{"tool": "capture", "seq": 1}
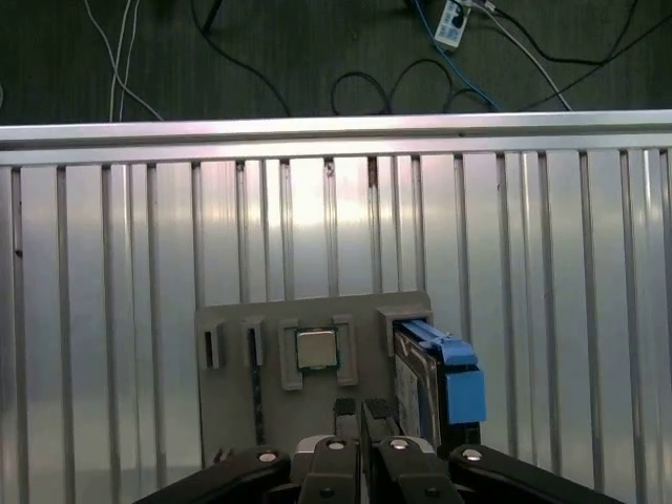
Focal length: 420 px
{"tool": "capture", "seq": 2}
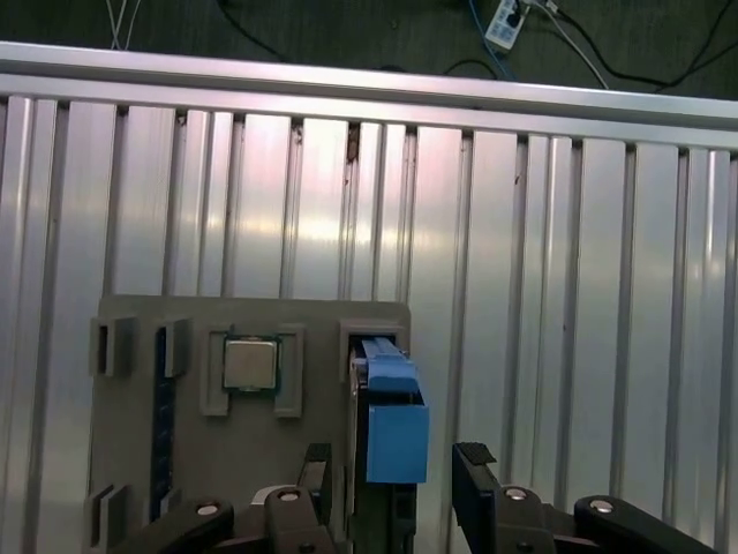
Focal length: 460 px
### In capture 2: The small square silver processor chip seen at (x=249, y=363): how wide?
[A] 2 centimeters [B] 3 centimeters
B

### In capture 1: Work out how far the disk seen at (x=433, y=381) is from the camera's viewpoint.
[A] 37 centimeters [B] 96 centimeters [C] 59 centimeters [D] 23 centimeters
D

